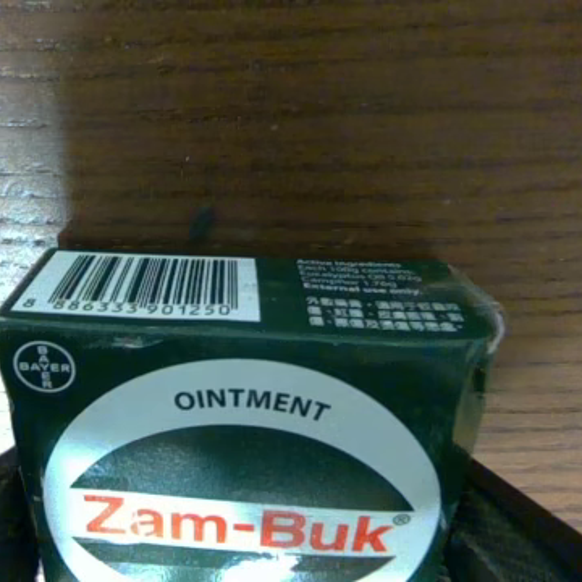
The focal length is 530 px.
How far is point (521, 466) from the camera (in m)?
0.10
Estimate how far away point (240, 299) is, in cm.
6.8
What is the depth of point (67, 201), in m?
0.08
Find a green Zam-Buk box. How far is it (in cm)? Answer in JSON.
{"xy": [246, 390], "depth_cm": 6.3}
